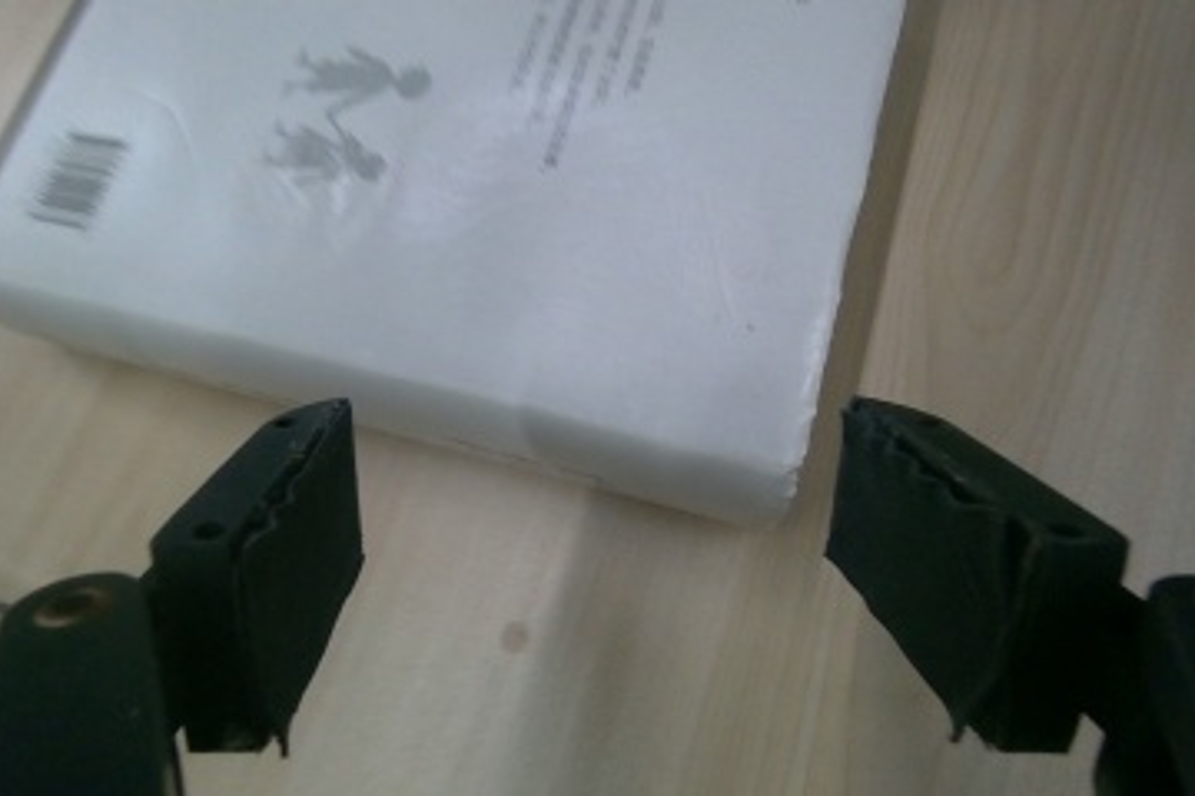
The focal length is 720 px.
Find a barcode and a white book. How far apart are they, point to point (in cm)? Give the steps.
Barcode: at (71, 190), depth ≈ 17.4 cm
White book: at (479, 213), depth ≈ 15.4 cm
Gap across the image ≈ 10.1 cm
Depth gap = 17.4 − 15.4 = 2.0 cm
Total distance = √(gap across the image² + depth gap²) = √(10.1² + 2.0²) = 10.3 cm
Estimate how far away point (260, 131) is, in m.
0.17
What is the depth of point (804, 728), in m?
0.15
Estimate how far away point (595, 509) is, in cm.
17.5
